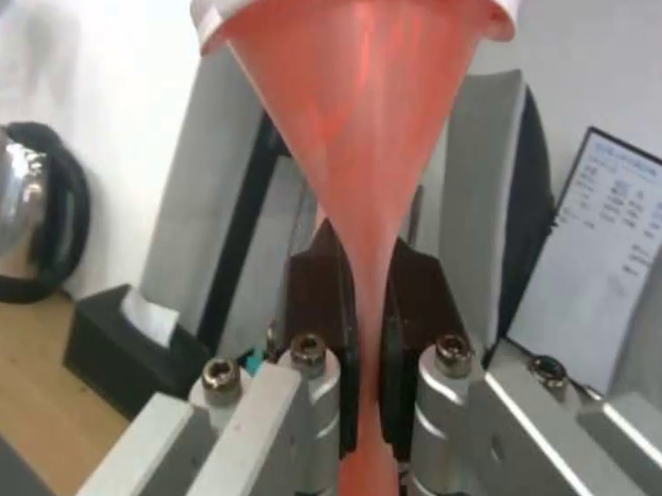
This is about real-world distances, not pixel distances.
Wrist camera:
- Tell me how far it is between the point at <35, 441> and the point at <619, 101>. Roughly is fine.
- 9 feet
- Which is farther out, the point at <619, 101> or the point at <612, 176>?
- the point at <619, 101>
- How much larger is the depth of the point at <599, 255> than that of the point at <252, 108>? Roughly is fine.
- 4 feet
